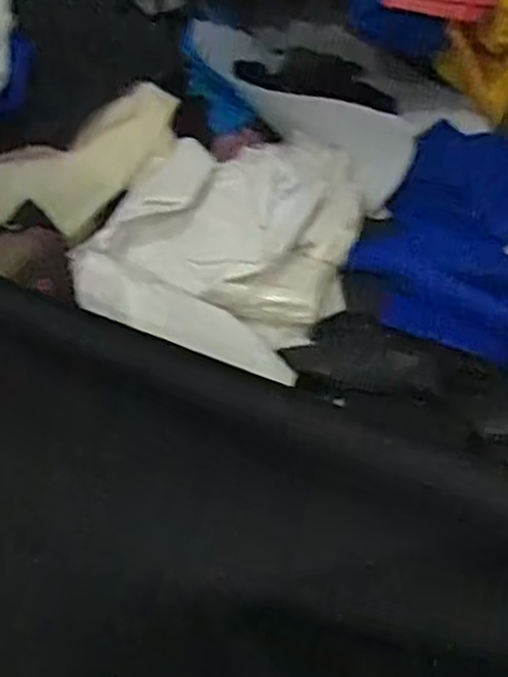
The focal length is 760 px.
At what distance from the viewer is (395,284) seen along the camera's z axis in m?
1.686

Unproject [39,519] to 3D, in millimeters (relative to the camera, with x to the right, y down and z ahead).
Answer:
(-407, 343, 1424)

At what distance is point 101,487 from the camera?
55.46 inches

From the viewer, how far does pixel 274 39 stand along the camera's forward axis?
2.034 metres

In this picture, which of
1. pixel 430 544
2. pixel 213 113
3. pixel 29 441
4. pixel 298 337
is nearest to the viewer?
pixel 430 544

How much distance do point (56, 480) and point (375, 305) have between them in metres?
0.749

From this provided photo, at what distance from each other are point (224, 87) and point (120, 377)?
2.922 ft

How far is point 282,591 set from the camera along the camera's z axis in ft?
4.552

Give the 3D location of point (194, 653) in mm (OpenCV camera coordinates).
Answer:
(-112, 599, 1430)

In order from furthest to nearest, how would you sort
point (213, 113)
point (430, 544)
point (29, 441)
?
point (213, 113), point (29, 441), point (430, 544)

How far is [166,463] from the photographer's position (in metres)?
1.382

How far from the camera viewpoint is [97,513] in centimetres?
140.6

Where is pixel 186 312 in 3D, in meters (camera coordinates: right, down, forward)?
(-0.136, -0.050, 1.516)

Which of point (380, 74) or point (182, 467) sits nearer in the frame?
point (182, 467)

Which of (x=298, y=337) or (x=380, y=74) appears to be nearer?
(x=298, y=337)

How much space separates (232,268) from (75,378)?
16.32 inches

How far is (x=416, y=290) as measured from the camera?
1.686m

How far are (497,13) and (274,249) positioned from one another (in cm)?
69.4

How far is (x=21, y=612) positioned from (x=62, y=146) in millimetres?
904

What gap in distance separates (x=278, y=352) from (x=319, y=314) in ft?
0.428

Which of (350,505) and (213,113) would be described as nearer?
(350,505)

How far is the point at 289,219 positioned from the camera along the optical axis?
1.640 meters

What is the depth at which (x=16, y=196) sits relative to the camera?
147.9 centimetres
